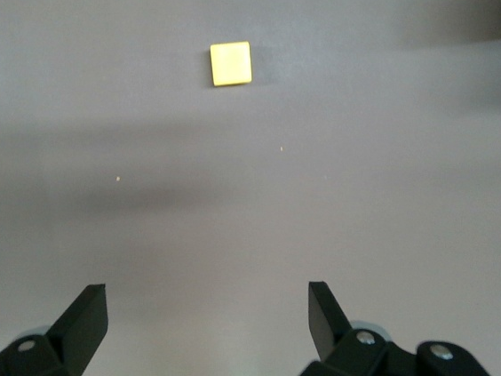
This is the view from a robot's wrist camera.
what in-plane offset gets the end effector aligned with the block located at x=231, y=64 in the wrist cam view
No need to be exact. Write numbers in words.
right one inch / up six inches

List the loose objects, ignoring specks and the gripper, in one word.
Block

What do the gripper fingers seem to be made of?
They look like black plastic or dark-coated metal, with metallic screws.

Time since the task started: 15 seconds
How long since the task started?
15 seconds

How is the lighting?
The lighting is soft and a bit dim, with faint shadows on the surface.

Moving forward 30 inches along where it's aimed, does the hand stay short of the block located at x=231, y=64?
no

